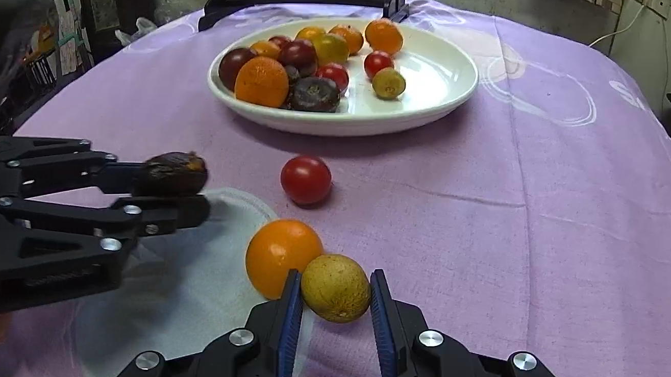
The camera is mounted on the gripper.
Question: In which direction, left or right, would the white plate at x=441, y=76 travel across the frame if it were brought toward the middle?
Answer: Left.

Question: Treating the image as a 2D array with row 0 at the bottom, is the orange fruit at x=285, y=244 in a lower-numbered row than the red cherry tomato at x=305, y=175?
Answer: Yes.

